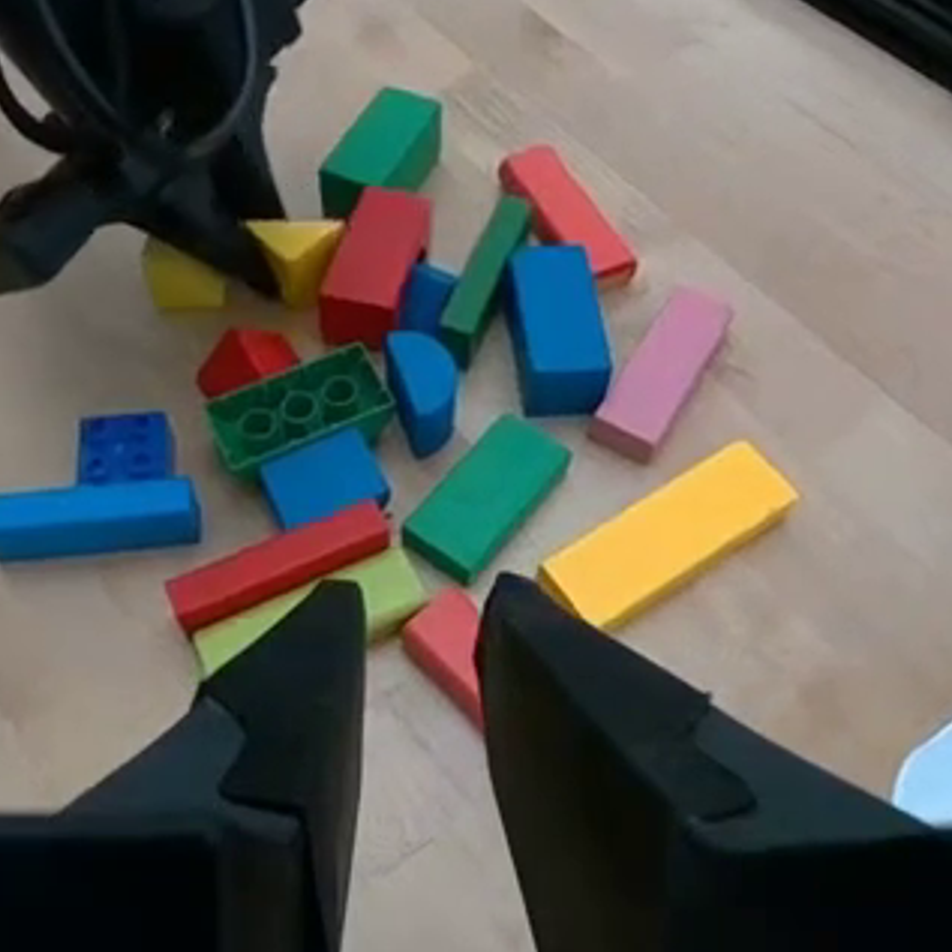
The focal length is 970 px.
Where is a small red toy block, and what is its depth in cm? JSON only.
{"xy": [250, 358], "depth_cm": 37.2}
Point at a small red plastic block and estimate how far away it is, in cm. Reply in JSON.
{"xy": [295, 557], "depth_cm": 32.1}
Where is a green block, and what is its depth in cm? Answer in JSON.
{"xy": [469, 515], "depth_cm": 33.7}
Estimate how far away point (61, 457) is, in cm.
37.6
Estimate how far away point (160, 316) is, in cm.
41.0
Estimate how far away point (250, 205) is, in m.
0.389
